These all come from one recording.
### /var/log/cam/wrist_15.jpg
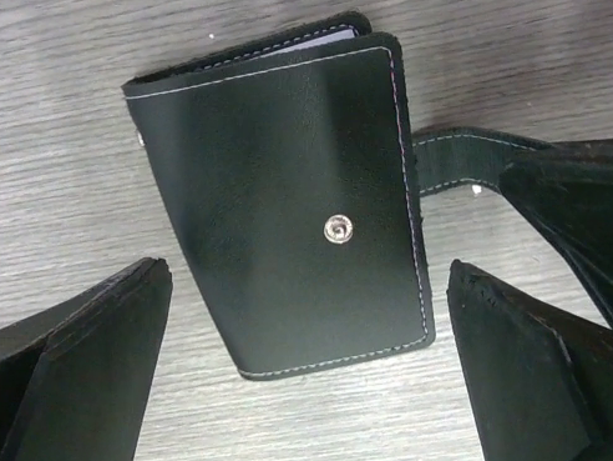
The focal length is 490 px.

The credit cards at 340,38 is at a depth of 13.4 centimeters.
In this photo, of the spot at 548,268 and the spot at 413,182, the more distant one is the spot at 548,268.
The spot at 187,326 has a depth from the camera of 18.9 centimeters.
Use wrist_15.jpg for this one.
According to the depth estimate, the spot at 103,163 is 15.8 centimeters from the camera.
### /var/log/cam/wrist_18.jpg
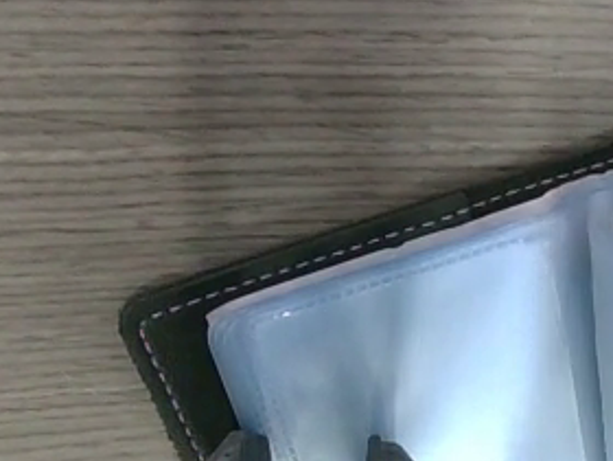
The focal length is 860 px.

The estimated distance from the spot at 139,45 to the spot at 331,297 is 4.6 centimeters.
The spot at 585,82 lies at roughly 13.8 centimeters from the camera.
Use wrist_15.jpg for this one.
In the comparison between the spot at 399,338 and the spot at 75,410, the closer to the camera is the spot at 75,410.
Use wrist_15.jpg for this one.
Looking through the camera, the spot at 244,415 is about 21.1 centimeters away.
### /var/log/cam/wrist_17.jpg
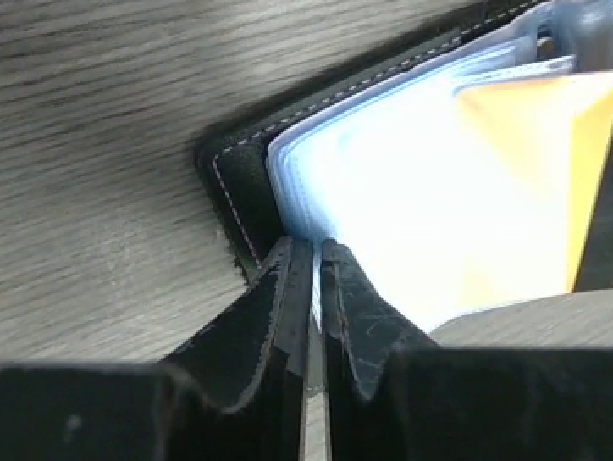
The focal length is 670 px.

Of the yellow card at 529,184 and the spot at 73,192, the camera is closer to the spot at 73,192.
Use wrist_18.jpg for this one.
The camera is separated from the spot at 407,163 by 13.7 centimeters.
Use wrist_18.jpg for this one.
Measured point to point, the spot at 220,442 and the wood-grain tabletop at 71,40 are 6.7 centimeters apart.
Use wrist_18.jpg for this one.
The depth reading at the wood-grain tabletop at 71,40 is 12.1 centimeters.
